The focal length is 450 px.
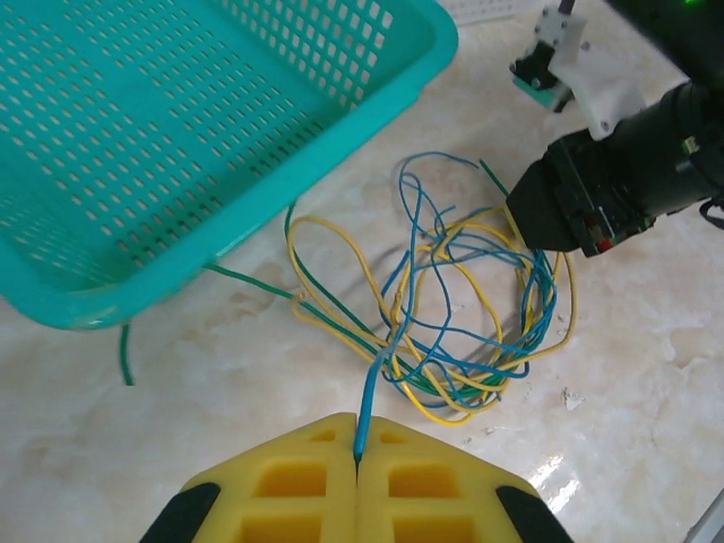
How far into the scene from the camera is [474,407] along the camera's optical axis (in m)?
0.274

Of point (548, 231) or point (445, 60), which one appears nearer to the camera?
point (445, 60)

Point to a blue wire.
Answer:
(371, 389)

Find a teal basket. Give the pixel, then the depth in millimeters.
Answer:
(283, 186), 195 millimeters

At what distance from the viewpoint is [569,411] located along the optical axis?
0.289 meters

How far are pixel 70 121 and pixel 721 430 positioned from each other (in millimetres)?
494

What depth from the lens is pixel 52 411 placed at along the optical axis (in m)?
0.240

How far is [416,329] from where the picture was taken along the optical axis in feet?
0.961

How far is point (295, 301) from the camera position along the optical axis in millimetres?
285

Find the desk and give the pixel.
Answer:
(645, 385)

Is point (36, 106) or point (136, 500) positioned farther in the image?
point (36, 106)

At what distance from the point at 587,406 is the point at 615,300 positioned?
8.7 cm

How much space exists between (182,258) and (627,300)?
313 mm

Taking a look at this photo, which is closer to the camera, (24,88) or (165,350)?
(165,350)

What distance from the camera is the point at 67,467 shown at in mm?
231

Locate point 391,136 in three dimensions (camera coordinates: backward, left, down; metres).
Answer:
(-0.351, -0.030, -0.109)

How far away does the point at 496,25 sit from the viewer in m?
0.423

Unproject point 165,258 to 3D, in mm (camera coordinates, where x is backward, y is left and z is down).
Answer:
(-174, 74, -7)

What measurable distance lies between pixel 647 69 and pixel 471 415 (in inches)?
15.68

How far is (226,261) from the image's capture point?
28.9cm
